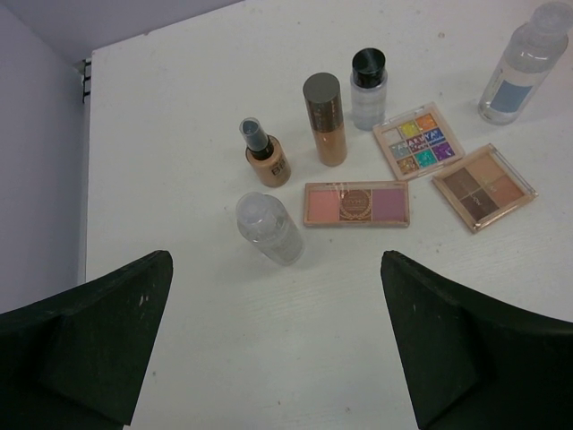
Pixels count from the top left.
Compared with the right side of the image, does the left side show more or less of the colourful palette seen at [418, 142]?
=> Less.
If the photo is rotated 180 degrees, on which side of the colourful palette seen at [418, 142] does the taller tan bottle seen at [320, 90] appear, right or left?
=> Right.
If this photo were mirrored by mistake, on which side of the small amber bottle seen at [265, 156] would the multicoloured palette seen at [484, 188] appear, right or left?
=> Left.
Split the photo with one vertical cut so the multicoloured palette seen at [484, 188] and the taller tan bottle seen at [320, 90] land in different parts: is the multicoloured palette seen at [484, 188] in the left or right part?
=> Right.
